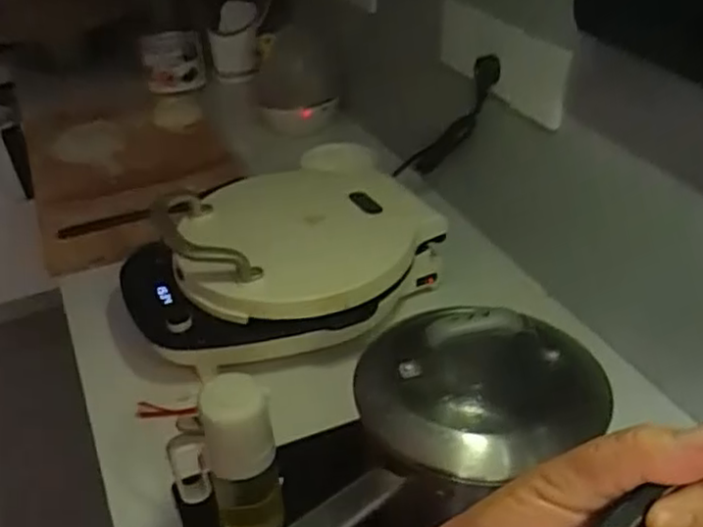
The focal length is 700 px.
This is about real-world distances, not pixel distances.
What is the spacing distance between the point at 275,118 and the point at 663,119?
0.657 metres

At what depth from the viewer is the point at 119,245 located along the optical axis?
1018 mm

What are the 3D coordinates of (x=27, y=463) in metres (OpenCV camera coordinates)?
(-1.042, 0.641, 2.125)

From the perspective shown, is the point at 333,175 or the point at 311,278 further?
the point at 333,175

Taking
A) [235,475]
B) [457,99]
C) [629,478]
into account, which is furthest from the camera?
[457,99]

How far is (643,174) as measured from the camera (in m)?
0.652

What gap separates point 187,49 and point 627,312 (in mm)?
981

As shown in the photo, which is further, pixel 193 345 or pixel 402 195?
pixel 402 195

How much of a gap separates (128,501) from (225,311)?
0.751 ft

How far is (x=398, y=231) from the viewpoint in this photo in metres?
0.858

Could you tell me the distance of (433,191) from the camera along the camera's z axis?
3.519 ft

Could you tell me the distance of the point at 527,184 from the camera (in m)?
0.883

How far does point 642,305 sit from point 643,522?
50.8 cm

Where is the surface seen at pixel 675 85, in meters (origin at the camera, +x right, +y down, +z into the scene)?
(0.334, -0.181, 0.795)

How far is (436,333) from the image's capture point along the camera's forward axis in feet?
1.719

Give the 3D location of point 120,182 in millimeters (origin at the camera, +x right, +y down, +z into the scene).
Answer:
(-396, -136, 1193)

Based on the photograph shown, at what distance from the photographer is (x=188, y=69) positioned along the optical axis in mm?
1383

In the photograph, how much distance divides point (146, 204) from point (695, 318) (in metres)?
0.779

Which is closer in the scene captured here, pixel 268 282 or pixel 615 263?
pixel 615 263

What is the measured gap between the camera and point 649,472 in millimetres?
219

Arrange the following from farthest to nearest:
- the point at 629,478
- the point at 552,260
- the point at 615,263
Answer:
the point at 552,260, the point at 615,263, the point at 629,478

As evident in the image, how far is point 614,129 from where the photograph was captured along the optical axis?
0.854 metres

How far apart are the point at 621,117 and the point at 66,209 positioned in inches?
30.79
